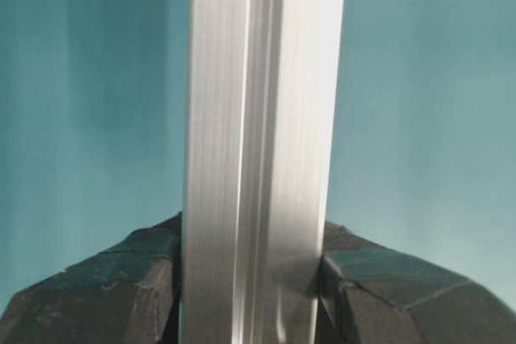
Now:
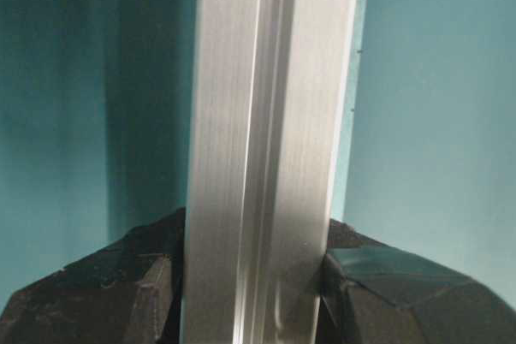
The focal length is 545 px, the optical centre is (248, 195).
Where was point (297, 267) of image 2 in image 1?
moved
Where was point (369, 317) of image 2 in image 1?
on the gripper
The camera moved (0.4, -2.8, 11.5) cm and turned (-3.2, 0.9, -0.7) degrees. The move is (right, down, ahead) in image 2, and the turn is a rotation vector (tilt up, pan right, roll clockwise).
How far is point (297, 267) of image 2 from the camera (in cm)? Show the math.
Match in image 1: it moved, so can't triangulate
Depth ≈ 11.2 cm
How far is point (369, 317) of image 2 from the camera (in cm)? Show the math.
Match in image 1: it moves with the camera, so can't triangulate
Depth ≈ 7.6 cm
